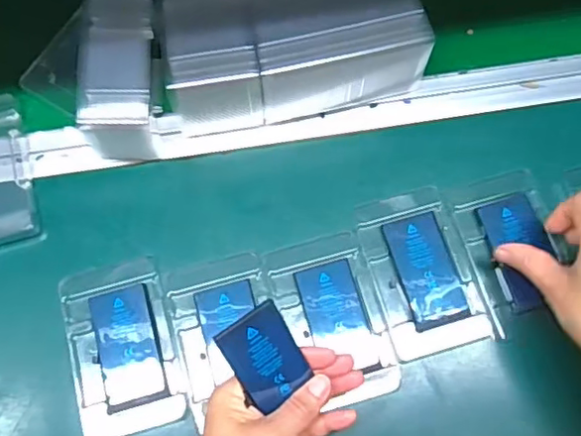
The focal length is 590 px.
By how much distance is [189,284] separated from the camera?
1.517 feet

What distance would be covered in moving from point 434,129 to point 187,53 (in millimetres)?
222

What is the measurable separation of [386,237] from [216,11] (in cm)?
22.3

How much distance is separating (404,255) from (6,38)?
2.184 ft

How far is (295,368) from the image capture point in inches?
15.33

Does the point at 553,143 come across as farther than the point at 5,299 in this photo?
Yes

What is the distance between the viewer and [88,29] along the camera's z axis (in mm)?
447

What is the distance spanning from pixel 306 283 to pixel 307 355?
0.08 metres

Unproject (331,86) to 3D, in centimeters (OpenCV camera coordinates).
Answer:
(3.5, -11.3, 50.8)

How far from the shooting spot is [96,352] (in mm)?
448

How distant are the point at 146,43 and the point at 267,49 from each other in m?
0.09

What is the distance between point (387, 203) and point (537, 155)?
145 millimetres

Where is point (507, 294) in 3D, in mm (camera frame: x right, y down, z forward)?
(169, 60, 463)

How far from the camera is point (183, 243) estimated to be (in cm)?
47.7

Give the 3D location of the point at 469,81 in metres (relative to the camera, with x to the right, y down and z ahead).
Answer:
(0.160, -0.122, 0.531)

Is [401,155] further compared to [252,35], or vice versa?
[401,155]

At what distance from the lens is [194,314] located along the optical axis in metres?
0.46

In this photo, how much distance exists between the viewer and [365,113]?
52.1 cm

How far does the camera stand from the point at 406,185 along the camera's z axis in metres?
0.49

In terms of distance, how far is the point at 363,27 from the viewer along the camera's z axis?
0.46 meters
